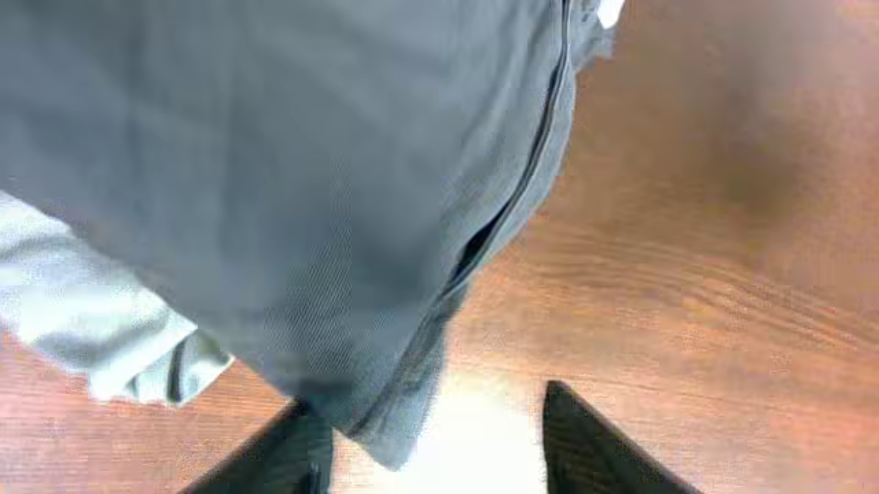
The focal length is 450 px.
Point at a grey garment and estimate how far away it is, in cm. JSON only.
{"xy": [80, 313], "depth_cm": 17.8}
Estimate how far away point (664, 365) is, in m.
0.327
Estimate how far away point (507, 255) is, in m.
0.266
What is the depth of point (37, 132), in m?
0.153
